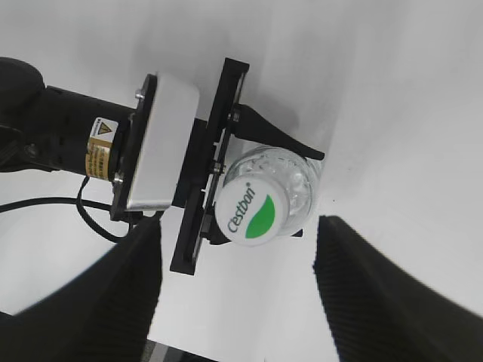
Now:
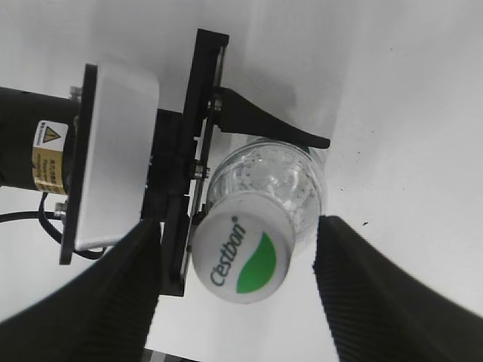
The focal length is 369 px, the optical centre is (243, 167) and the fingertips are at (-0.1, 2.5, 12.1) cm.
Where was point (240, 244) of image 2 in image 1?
[251, 202]
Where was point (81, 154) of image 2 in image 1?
[139, 137]
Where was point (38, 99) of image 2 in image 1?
[95, 101]
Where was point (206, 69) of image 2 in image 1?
[229, 89]
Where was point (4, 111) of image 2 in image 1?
[70, 107]
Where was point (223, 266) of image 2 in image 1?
[237, 218]
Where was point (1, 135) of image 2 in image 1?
[65, 125]
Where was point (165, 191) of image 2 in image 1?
[190, 181]
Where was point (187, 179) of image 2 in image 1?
[207, 174]
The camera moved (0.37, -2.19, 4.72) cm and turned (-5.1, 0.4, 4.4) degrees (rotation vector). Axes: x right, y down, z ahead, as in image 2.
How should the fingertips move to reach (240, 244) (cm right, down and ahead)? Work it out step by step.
Match in image 1: (251, 202)
Lens distortion: small
With the camera's turn undone = (251, 202) rotated by (5.1, -0.4, -4.4) degrees = (250, 168)
Shift in y = 168 - 244 = -76 px
Pixels from centre = 168 - 167 = 1 px
Depth = (focal length · move down - pixels from centre · move ahead) / shift = (369 · (-2.19) - 1 · 4.72) / (-76) = (-808.11 - 4.72) / (-76) = -812.83 / (-76) = 10.7 cm
Right of the camera = (x - centre x) · depth / focal length = (240 - 243) · 10.7 / 369 = -0.1 cm
Down from the camera = (y - centre y) · depth / focal length = (244 - 167) · 10.7 / 369 = 2.2 cm
From the fingertips = (right, down, depth) - fingertips = (-0.1, 2.2, 10.7) - (-0.1, 2.5, 12.1) = (0.0, -0.3, -1.4) cm
Would the fingertips close on that exact spot? yes
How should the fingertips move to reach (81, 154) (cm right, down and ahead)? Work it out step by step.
Match in image 1: (139, 137)
Lens distortion: small
With the camera's turn undone = (139, 137) rotated by (5.1, -0.4, -4.4) degrees = (132, 112)
Shift in x = 132 - 81 = 51 px
Pixels from centre = 132 - 243 = -111 px
Depth = (focal length · move right - pixels from centre · move ahead) / shift = (369 · 0.37 - (-111) · 4.72) / 51 = (136.53 - (-523.92)) / 51 = 660.45 / 51 = 13.0 cm
Right of the camera = (x - centre x) · depth / focal length = (81 - 243) · 13.0 / 369 = -5.7 cm
Down from the camera = (y - centre y) · depth / focal length = (154 - 167) · 13.0 / 369 = -0.5 cm
From the fingertips = (right, down, depth) - fingertips = (-5.7, -0.5, 13.0) - (-0.1, 2.5, 12.1) = (-5.6, -3.0, 0.9) cm
Would the fingertips close on that exact spot? no
